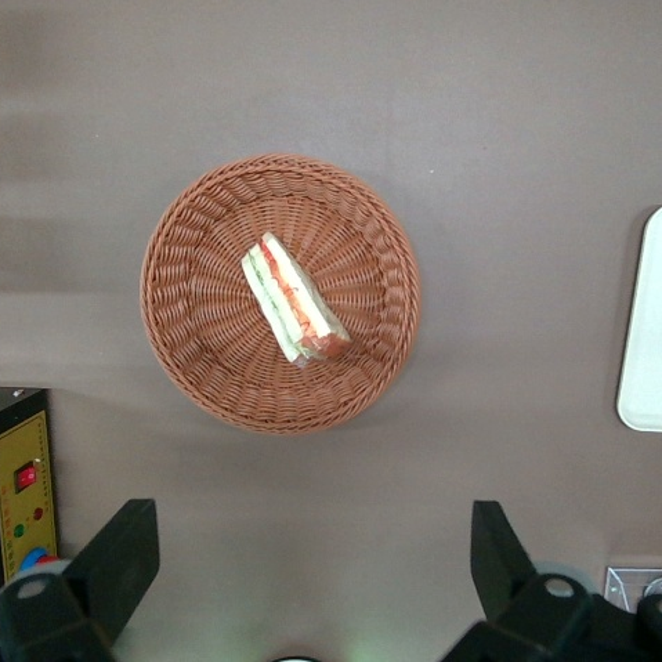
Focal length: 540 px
- A snug case is made for the reddish-brown woven basket located at column 209, row 333 and another for the sandwich. Which case should the gripper reach for to store the sandwich, the smaller box or the bigger box?
A: the bigger box
B: the smaller box
- B: the smaller box
- If a camera's view just spans the reddish-brown woven basket located at column 209, row 333, would the sandwich at that same distance fit inside it too?
A: yes
B: no
- A: yes
